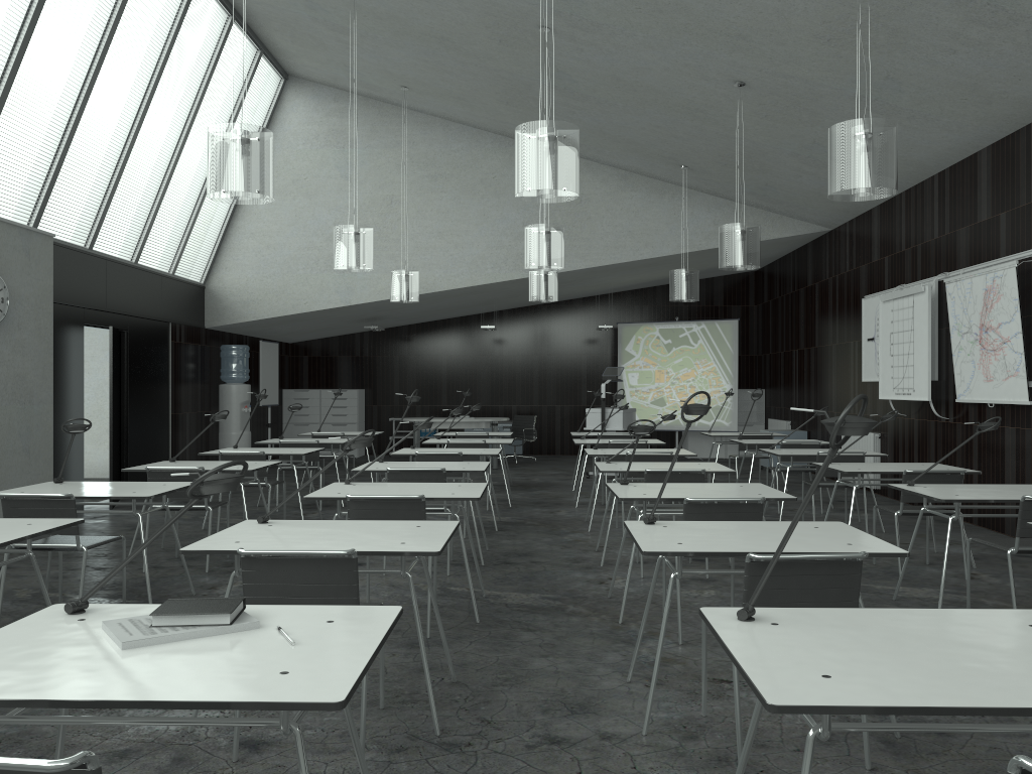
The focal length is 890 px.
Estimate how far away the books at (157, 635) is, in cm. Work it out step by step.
Endpoints: (108, 636), (253, 615)
Physical size ≈ 33.8 cm
Apparent size = √((253 - 108)² + (636 - 615)²) = 147 px
Depth = focal length · physical size / apparent size = 890 · 33.8 / 147 = 204.6 cm
